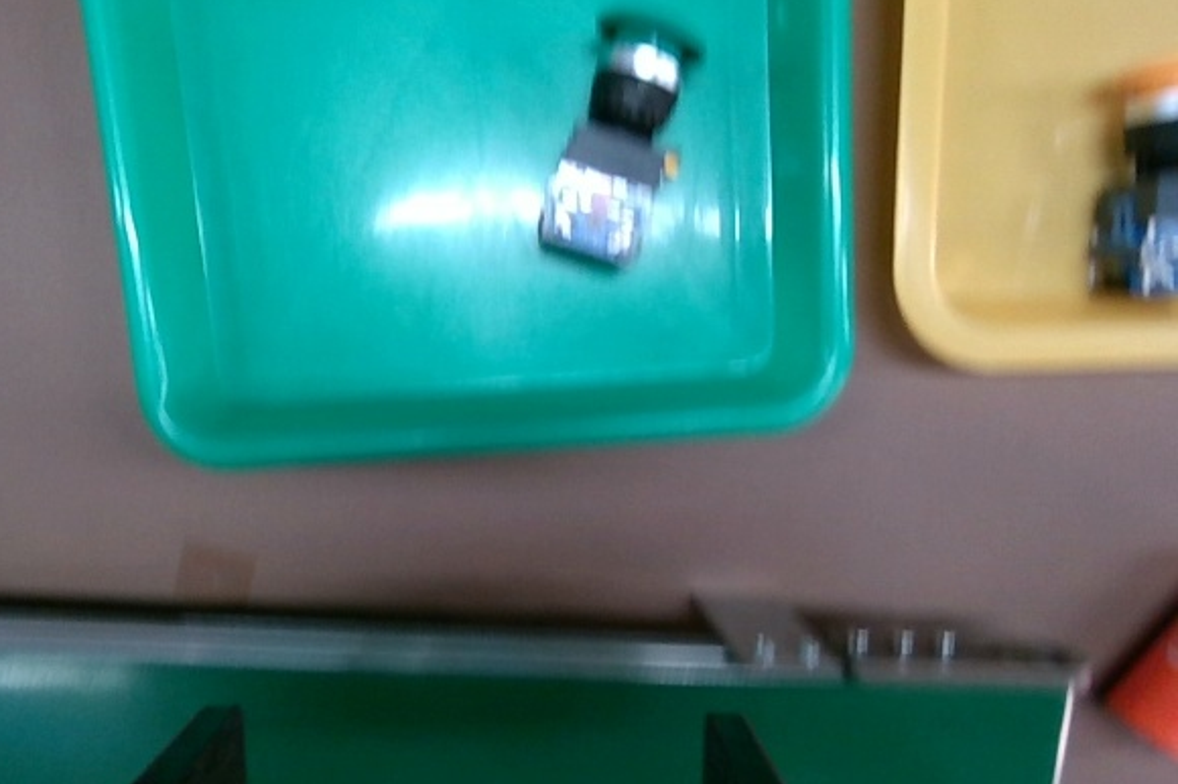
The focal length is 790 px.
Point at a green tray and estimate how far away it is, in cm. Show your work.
Position in the image: (336, 133)
Edge pixels: (114, 210), (849, 210)
Size in the image = 849 - 114 = 735 px
Physical size ~ 25.0 cm
Depth = focal length * physical size / size in the image = 790 * 25.0 / 735 = 26.9 cm
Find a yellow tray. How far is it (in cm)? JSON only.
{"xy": [1018, 41], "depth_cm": 27.8}
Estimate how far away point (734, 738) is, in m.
0.135
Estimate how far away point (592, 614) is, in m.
0.315
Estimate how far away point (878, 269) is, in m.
0.293
